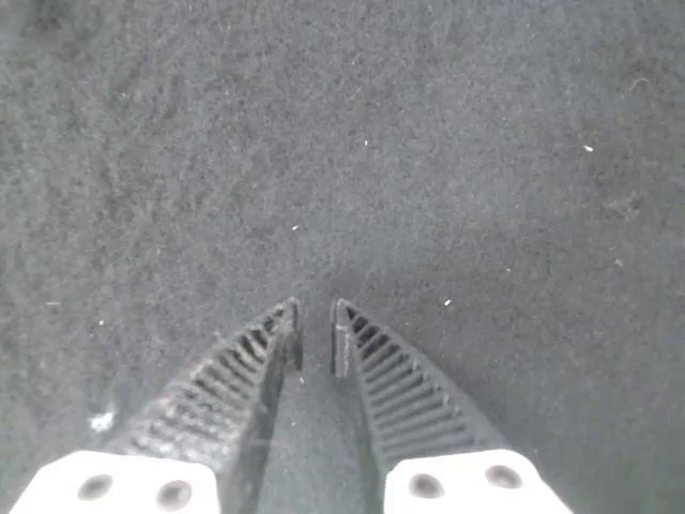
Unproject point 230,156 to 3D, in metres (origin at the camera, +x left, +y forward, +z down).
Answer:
(0.033, 0.152, -0.029)

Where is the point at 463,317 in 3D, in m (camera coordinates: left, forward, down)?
(-0.038, 0.146, 0.020)

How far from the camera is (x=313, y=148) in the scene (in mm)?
150

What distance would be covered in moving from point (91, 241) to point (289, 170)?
0.066 meters

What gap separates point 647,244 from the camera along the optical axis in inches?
5.61

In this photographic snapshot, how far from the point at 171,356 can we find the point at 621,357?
5.31 inches

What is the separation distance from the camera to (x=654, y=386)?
141mm

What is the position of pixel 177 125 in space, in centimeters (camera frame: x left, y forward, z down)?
(5.0, 15.4, -3.9)

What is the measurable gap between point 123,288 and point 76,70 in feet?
0.236

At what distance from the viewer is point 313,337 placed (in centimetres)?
14.2

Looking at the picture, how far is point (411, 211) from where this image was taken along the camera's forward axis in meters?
0.148

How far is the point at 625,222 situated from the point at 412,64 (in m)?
0.078

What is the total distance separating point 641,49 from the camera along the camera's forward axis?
0.144 m

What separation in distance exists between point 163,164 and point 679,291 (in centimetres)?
16.0

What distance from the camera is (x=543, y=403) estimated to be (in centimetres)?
14.4

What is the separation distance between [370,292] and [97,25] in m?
0.122

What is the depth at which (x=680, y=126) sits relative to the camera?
143mm

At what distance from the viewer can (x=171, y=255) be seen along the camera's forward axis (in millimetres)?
152
